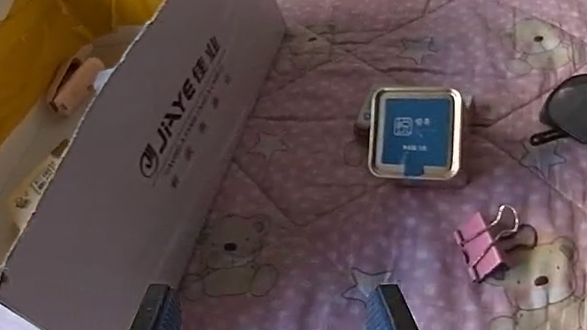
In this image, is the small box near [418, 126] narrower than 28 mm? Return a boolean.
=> false
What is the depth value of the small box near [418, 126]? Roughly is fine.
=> 27 cm
